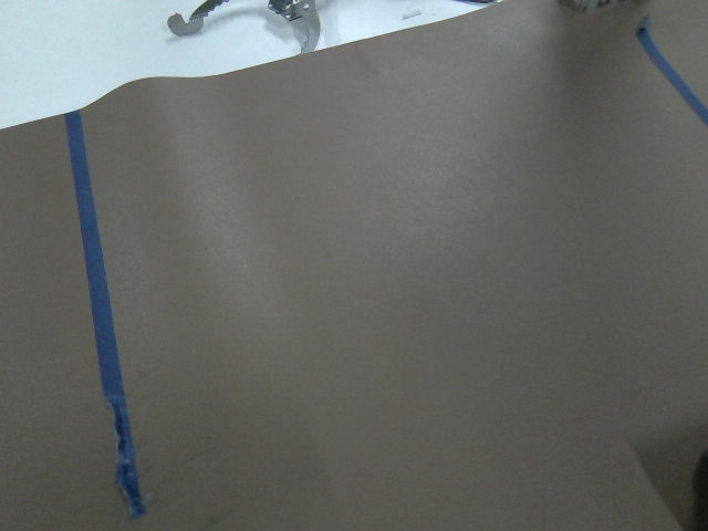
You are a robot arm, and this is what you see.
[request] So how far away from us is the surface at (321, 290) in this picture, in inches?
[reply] 11.2 in
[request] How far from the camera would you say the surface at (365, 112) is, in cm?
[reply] 34.5 cm
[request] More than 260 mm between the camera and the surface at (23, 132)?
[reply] yes
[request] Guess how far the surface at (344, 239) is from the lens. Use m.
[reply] 0.300 m
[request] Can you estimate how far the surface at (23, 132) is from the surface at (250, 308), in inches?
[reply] 7.9 in
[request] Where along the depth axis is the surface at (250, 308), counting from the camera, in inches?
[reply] 11.0 in
